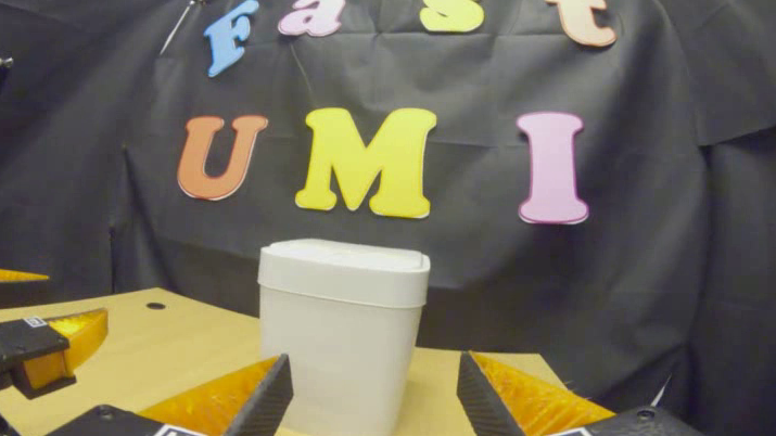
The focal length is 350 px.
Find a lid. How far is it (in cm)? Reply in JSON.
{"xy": [312, 266], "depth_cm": 36.0}
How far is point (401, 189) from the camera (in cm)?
82.1
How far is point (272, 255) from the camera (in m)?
0.372
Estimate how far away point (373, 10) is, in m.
0.909
